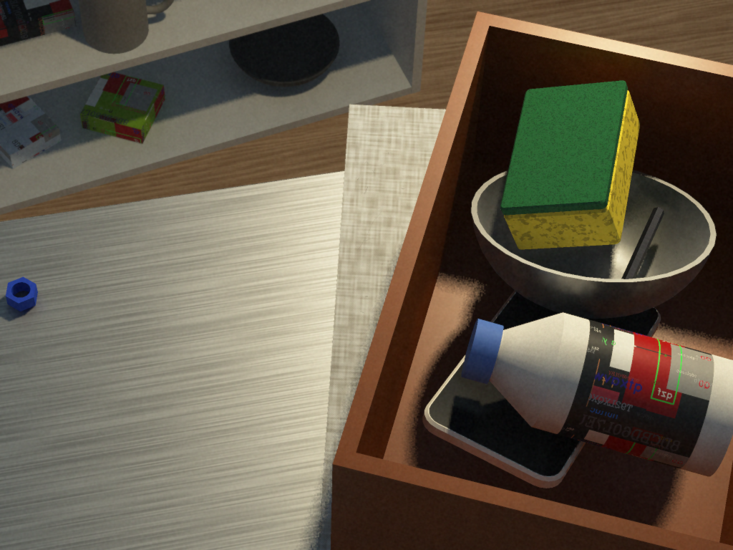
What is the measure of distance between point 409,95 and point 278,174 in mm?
215

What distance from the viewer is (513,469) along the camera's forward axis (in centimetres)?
84.5

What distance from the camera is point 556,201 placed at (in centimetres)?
89.8

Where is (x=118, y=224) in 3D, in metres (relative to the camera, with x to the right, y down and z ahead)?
(-0.147, -0.030, 1.022)

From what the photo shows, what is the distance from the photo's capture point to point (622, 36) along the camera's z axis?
2334 mm

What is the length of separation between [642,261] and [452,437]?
6.28 inches

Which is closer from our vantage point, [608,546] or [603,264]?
[608,546]

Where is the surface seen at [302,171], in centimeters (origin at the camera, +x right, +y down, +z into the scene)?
(-8.1, -13.0, 218.1)

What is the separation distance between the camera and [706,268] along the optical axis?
1011 mm

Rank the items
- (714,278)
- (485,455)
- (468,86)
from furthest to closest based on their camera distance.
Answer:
1. (714,278)
2. (468,86)
3. (485,455)

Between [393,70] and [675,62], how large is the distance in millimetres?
1337

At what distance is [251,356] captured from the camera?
0.970 meters

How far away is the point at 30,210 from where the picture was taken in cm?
213.3

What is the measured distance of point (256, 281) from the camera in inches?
39.41

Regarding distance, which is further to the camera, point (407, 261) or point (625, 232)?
point (625, 232)

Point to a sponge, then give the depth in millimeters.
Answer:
[571,166], 910 millimeters

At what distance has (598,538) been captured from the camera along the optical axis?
2.572ft

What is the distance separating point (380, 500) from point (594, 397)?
0.372 feet
